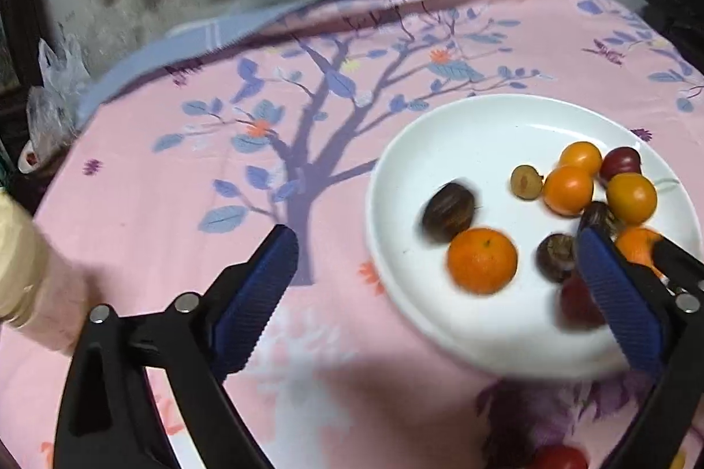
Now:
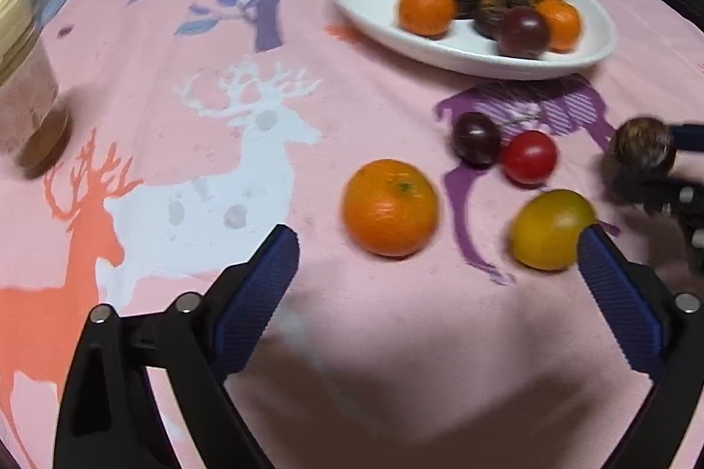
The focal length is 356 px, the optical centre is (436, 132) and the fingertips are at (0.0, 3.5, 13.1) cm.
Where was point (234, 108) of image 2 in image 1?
[264, 369]
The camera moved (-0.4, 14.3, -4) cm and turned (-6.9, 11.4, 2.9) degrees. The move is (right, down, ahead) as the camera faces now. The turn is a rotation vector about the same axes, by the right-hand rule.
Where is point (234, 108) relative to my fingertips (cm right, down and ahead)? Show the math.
In image 1: (264, 369)
Lens distortion: too large to triangulate
Estimated depth ≈ 19.2 cm
Right of the camera ≈ -12.4 cm
Down from the camera ≈ -1.4 cm
Offset = (right, down, depth) - fingertips = (-12.4, -1.4, 19.2) - (0.0, 3.5, 13.1) = (-12.4, -4.9, 6.1) cm
If I closed now, would that point be between the fingertips? no
